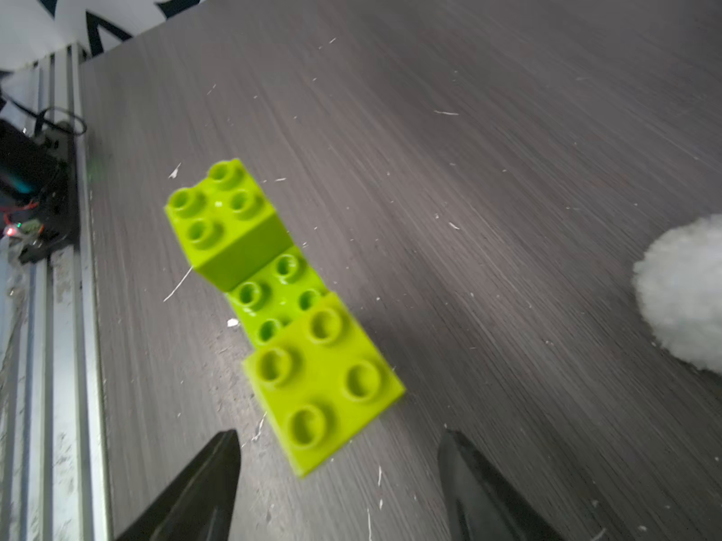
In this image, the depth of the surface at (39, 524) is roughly 20 centimetres.
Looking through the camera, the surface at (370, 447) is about 20 centimetres away.
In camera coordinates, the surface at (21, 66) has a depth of 47 centimetres.
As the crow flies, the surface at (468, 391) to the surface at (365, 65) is 34 centimetres.
